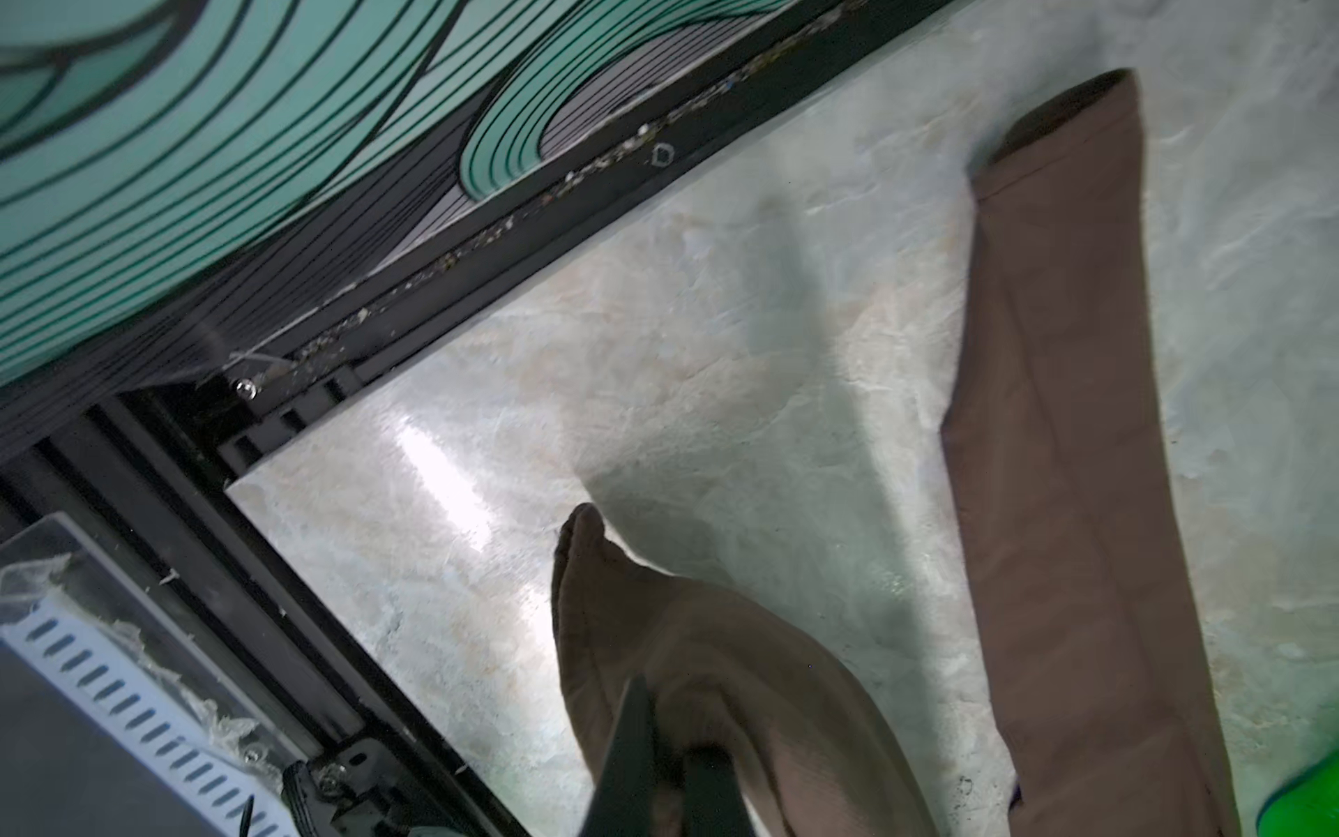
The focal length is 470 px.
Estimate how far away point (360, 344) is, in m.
0.28
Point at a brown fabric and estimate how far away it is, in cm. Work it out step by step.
Location: (1053, 434)
Edges: (952, 485), (1163, 456)
Apparent span = √((1163 − 952)² + (485 − 456)²) = 213 px
True span ≈ 14.1 cm
Distance = focal length × true span ÷ apparent span = 470 × 14.1 ÷ 213 = 31.1 cm
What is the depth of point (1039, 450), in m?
0.30
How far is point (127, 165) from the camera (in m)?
0.12
